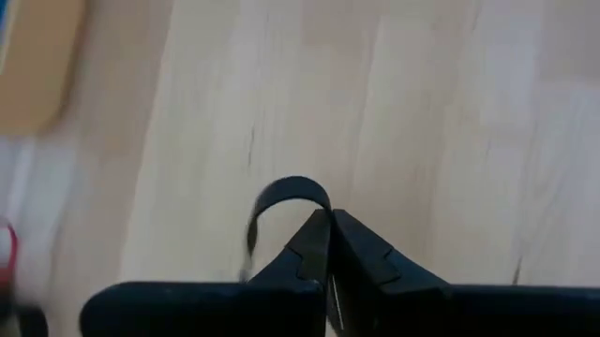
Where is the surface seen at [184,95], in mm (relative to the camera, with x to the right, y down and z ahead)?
(-78, -51, 200)

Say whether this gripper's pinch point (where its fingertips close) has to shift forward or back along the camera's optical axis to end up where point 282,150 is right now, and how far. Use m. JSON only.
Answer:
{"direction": "forward", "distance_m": 0.079}

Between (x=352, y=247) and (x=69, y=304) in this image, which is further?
(x=69, y=304)

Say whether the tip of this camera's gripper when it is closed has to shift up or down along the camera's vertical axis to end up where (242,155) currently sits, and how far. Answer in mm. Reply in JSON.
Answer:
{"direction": "up", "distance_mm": 29}

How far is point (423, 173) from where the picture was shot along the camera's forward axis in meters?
0.176

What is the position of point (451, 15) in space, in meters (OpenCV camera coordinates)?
(0.090, -0.094, 0.182)

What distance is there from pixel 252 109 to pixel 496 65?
0.485 ft

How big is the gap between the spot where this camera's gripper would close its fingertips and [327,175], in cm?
7.6

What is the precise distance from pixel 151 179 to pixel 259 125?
0.079 m

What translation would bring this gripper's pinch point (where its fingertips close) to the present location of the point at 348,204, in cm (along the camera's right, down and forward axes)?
(1.7, 0.1, 7.1)

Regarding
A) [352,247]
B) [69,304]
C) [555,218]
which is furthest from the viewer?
[69,304]

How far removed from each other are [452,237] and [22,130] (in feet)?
0.908

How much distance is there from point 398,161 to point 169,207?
0.146 metres

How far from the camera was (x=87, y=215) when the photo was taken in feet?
0.661

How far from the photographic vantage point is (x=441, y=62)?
18.0 cm

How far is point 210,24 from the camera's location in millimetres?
201

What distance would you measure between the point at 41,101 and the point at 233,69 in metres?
0.123

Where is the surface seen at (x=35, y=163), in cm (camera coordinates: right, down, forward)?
(-18.7, -0.6, 21.0)

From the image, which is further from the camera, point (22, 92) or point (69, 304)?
point (69, 304)

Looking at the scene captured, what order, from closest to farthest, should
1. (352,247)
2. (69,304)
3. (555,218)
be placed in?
(352,247) → (555,218) → (69,304)

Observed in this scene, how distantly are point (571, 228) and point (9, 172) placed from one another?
357 mm

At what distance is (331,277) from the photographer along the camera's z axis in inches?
3.55

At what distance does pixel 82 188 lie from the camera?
0.204 meters

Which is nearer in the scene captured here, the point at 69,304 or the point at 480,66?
the point at 480,66

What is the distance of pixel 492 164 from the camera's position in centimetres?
17.2

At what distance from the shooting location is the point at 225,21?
0.200 meters

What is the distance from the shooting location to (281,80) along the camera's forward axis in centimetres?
19.2
